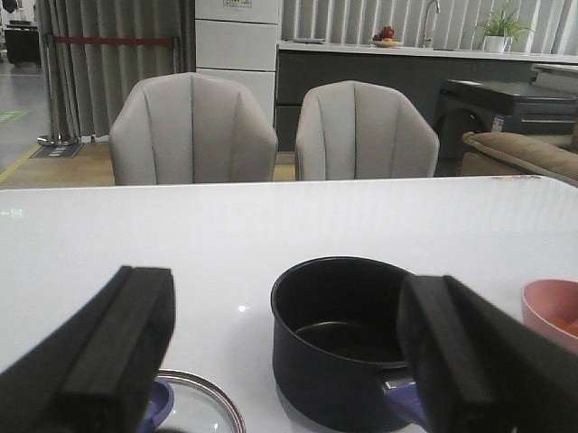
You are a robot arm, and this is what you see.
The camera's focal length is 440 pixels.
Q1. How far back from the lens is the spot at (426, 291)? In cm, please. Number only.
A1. 9.6

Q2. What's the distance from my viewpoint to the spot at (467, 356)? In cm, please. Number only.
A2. 8.0

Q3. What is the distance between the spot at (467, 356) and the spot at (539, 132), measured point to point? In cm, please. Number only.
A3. 217.6

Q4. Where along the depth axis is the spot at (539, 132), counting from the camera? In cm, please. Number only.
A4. 195.5

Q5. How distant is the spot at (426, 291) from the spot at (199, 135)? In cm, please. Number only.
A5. 133.8

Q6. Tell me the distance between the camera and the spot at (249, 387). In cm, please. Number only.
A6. 42.8

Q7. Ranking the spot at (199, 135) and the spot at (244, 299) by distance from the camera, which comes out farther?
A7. spot at (199, 135)

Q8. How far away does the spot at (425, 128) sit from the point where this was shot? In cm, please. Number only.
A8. 140.5

